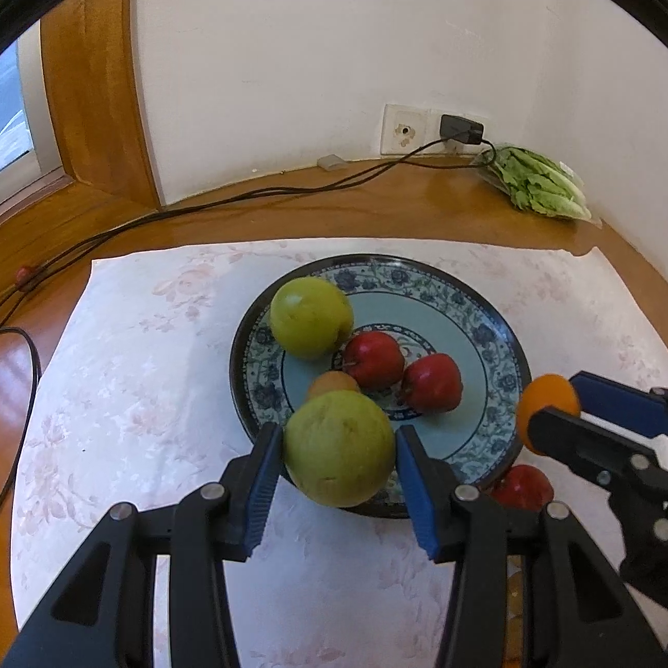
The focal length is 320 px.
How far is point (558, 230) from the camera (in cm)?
36.1
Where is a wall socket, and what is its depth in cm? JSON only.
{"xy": [407, 129], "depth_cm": 40.7}
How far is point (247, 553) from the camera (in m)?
0.07
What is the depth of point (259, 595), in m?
0.11
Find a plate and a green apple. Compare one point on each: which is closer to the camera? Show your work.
Plate: at (405, 298), depth ≈ 21.8 cm
Green apple: at (339, 440), depth ≈ 10.3 cm
Compare the depths: 10.3 < 21.8
Answer: green apple
